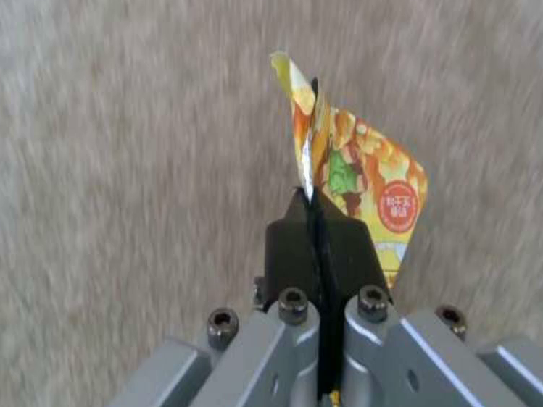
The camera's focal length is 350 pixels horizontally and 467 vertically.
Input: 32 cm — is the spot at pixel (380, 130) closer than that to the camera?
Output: Yes
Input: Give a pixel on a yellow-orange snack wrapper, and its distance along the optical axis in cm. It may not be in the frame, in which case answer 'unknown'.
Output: (357, 184), 15.3 cm
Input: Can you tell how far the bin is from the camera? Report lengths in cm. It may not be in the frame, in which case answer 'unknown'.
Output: unknown
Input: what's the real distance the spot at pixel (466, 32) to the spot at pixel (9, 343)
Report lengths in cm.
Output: 25.3 cm
